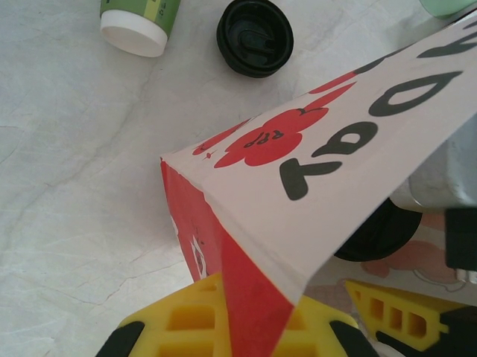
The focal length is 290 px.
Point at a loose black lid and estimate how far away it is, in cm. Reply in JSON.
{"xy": [255, 37], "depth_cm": 34.8}
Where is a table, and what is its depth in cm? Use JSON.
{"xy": [67, 186], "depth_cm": 28.9}
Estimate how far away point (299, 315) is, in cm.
6.7
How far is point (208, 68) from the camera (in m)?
0.346
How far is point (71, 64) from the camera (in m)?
0.297
